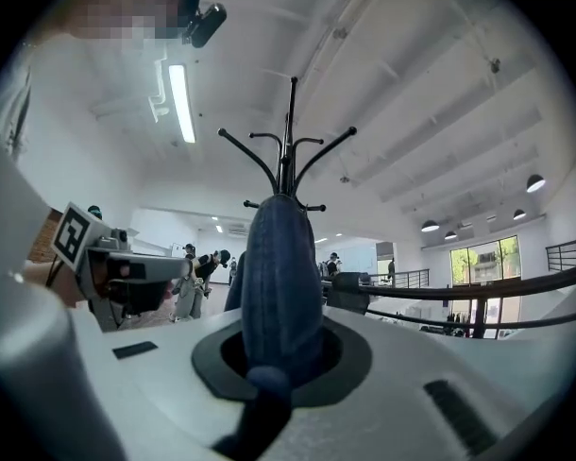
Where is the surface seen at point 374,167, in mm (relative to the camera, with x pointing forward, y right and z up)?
(3169, 2201, 1601)

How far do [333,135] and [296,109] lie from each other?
957 millimetres

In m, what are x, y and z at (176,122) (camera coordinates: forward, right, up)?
(1.725, -1.921, 1.891)

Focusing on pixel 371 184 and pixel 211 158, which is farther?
pixel 371 184

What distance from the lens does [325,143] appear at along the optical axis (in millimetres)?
2631

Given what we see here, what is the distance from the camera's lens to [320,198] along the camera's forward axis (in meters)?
4.052

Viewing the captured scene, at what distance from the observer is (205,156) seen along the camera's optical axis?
2.733m

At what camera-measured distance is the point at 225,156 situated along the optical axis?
2832 mm

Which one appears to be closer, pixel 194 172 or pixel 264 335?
pixel 264 335

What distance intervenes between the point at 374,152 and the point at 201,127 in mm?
3567

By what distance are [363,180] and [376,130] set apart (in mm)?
1631

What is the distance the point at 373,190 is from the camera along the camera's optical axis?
401.3cm

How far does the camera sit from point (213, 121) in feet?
6.462

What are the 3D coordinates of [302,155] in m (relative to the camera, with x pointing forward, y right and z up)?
(2.962, 0.330, 1.670)

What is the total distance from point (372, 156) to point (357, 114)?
1188 mm

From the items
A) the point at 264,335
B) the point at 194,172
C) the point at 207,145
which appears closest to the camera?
the point at 264,335

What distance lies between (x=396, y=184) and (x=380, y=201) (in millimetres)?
879

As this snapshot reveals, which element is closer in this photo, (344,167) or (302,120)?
(302,120)

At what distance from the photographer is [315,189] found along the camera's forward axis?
3.974m

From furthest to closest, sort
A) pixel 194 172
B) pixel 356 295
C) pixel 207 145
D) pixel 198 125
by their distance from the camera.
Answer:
pixel 194 172 > pixel 207 145 > pixel 198 125 > pixel 356 295

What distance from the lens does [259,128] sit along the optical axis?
2267mm

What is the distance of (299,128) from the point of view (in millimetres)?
2309

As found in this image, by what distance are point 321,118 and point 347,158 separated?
1190mm
